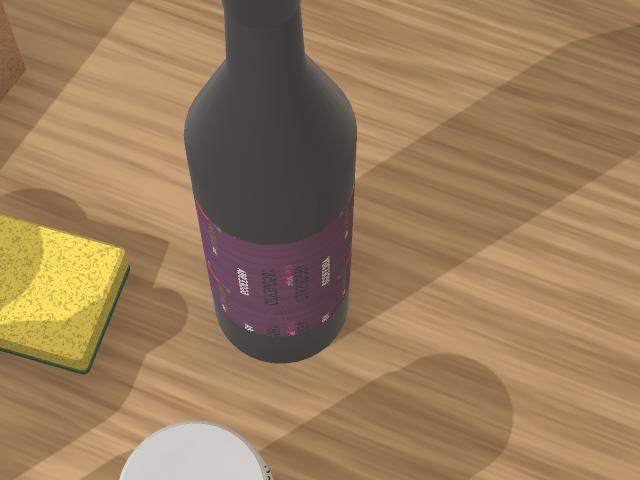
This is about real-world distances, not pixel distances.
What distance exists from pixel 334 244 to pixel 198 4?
274 mm

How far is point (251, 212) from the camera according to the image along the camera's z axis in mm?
560

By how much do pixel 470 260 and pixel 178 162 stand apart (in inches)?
7.19

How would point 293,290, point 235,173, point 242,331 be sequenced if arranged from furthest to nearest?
point 242,331
point 293,290
point 235,173

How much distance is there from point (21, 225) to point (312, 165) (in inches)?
9.74

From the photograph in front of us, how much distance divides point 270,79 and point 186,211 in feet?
0.877

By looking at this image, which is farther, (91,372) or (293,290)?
(91,372)

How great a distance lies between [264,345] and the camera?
0.700 metres

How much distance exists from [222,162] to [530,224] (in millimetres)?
270

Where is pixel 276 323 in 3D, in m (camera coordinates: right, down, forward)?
(-0.022, 0.043, 0.670)

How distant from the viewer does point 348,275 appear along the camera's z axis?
0.682 metres

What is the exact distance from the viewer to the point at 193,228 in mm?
759

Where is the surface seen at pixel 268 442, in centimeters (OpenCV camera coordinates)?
(-2.8, 10.9, 70.2)

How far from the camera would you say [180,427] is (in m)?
0.573

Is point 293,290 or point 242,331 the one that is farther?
point 242,331

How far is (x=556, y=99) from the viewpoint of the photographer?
31.39 inches

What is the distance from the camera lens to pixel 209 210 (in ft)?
1.911

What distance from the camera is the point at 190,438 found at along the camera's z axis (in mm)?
571

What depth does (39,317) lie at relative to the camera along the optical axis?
2.317 ft

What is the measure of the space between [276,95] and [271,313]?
0.170m

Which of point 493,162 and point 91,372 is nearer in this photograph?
point 91,372

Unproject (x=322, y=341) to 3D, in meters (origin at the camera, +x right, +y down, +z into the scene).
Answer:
(0.001, 0.055, 0.713)

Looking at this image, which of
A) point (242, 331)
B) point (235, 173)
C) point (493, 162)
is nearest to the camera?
point (235, 173)
